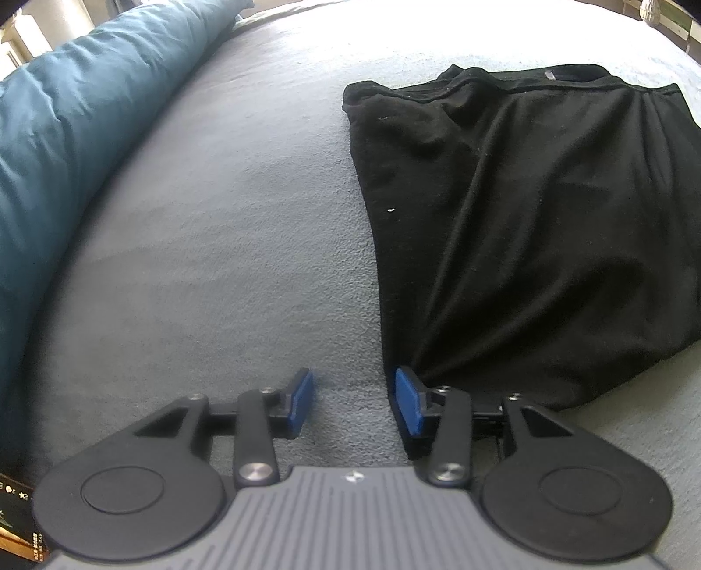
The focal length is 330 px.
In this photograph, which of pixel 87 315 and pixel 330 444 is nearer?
pixel 330 444

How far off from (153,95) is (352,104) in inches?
11.34

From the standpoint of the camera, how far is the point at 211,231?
0.207 meters

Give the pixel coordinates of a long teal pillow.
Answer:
[65, 144]

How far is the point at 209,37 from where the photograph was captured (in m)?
0.354

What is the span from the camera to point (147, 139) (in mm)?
305

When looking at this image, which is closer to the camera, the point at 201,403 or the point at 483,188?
the point at 201,403

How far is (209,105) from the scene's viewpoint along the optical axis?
0.302 m

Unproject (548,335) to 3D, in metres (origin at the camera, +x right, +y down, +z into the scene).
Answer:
(0.088, 0.017, 0.132)

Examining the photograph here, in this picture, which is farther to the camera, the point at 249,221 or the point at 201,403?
the point at 249,221

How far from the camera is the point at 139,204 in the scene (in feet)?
0.805

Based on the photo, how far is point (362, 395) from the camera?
5.65 inches

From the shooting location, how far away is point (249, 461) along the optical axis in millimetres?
64

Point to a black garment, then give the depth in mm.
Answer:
(526, 228), 148 mm

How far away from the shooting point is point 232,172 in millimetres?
231

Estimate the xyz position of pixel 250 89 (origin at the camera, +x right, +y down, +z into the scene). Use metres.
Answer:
(-0.120, -0.233, 0.297)

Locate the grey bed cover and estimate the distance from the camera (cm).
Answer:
[219, 271], 19.0 cm

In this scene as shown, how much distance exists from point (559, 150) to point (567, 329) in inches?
4.49

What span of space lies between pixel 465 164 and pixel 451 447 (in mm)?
164
